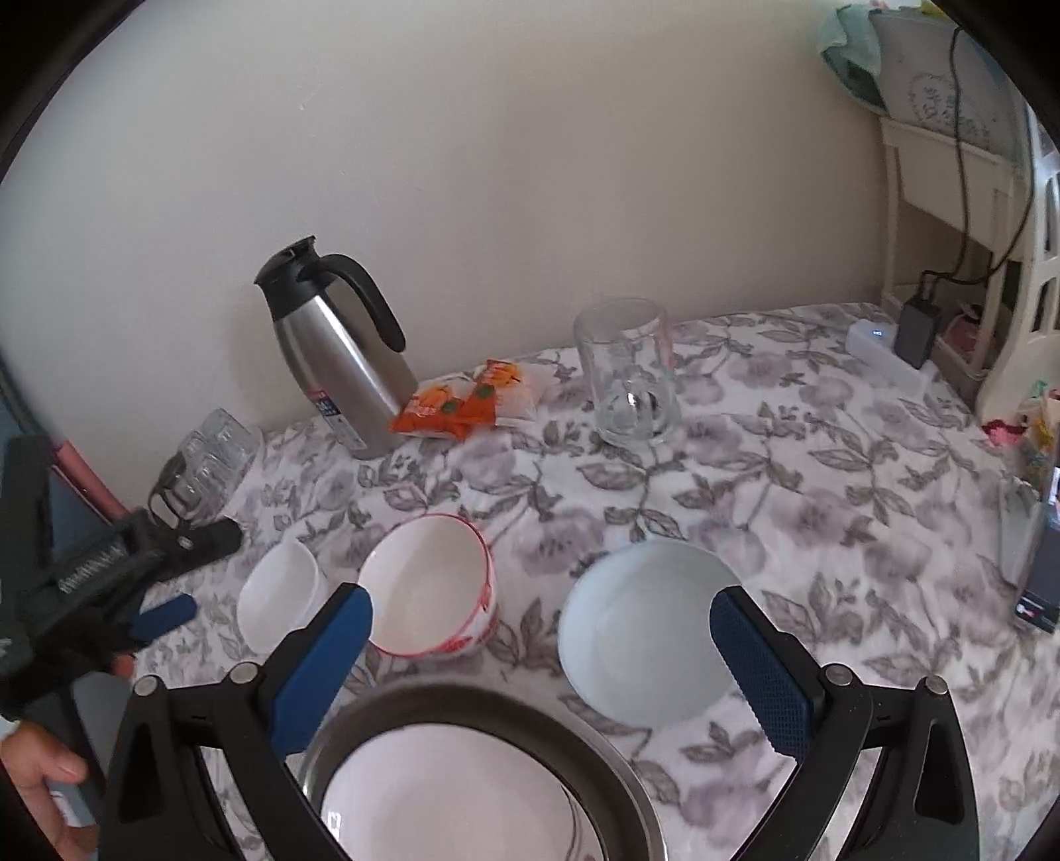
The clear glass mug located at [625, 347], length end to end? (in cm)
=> 12.8cm
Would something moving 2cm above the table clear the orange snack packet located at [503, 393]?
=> no
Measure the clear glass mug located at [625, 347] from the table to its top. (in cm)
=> 10.9cm
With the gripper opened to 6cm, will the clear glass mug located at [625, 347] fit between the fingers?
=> no
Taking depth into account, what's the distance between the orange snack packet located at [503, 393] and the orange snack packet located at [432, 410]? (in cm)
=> 8.7cm
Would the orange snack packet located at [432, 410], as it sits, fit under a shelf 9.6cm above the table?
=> yes
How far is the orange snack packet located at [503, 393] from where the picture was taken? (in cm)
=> 41.8cm
